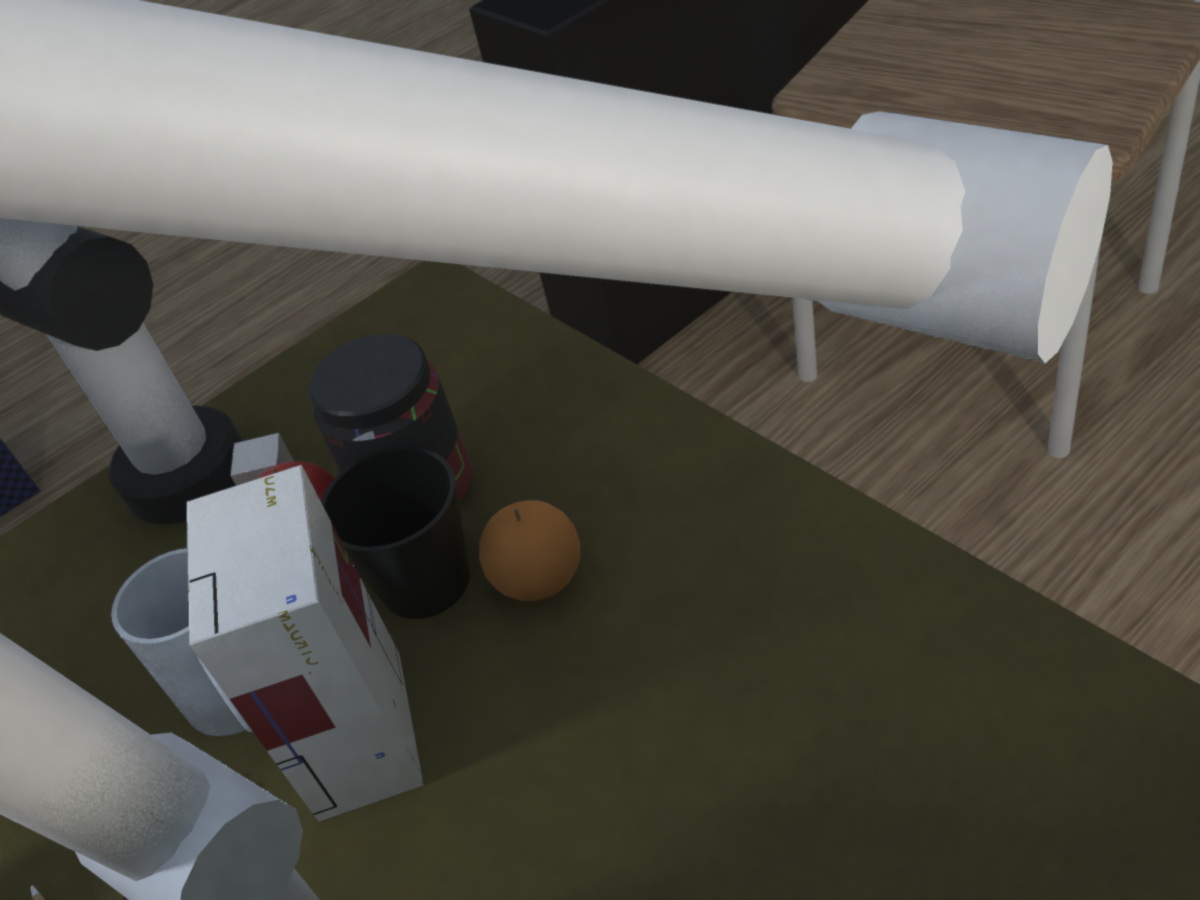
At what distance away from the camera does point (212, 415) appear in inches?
33.55

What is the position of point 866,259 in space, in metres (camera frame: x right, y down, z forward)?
(0.065, -0.046, 0.283)

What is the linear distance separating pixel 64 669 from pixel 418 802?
276 millimetres

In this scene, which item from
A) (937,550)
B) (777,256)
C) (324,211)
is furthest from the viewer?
(937,550)

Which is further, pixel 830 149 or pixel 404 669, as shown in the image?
pixel 404 669

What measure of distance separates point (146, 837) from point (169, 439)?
0.456 m

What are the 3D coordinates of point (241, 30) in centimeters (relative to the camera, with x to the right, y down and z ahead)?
(-6.8, -8.0, 22.1)

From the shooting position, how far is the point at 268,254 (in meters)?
2.298

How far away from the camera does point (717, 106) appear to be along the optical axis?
27.2 cm

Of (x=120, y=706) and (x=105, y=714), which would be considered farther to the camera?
(x=120, y=706)

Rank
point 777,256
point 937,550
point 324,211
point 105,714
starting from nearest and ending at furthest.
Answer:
1. point 324,211
2. point 777,256
3. point 105,714
4. point 937,550

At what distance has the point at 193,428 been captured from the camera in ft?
2.687

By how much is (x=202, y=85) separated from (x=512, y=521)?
1.623 ft

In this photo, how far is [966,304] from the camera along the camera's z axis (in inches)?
11.66

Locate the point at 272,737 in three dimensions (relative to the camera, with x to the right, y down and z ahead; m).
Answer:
(-0.163, 0.143, 0.581)

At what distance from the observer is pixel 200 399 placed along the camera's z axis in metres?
2.010

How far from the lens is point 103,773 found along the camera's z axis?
368 mm

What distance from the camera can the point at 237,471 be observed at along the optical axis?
0.807 m

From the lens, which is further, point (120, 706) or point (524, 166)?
point (120, 706)

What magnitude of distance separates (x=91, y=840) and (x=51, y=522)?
21.13 inches

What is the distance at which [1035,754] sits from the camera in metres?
0.594

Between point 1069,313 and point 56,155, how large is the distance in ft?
0.821

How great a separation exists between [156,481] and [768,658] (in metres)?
0.442
